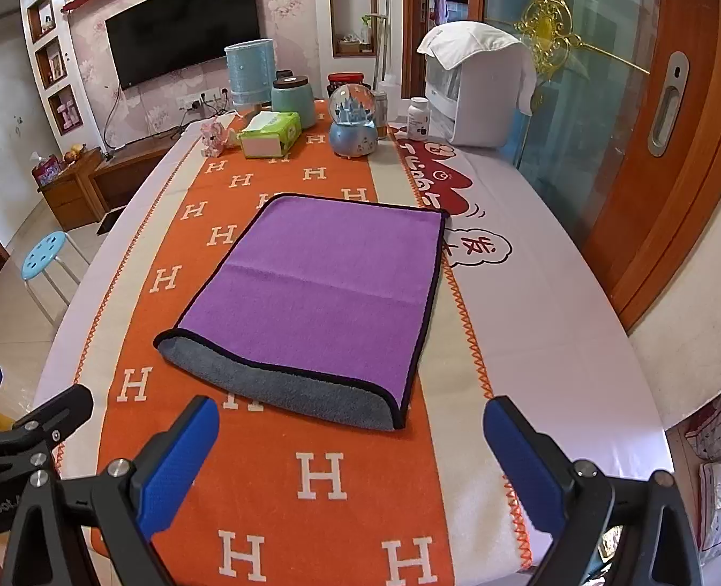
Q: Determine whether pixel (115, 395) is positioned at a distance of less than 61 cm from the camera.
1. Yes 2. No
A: 1.
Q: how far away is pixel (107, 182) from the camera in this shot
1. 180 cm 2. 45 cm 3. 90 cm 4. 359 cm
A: 1.
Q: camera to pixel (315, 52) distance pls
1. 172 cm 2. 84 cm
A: 1.
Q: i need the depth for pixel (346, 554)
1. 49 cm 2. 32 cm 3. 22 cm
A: 3.
